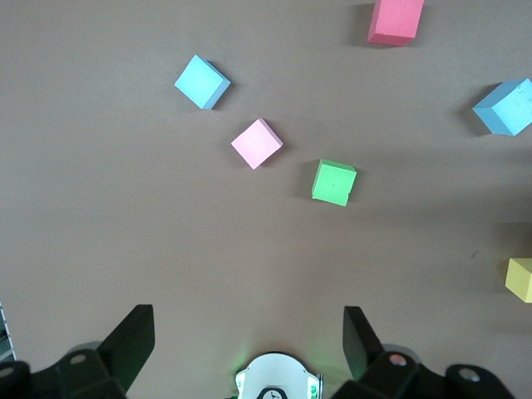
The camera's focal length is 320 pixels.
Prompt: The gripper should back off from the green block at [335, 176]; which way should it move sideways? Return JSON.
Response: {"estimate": "left"}

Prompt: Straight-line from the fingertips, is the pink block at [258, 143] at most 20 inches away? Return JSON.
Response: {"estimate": true}

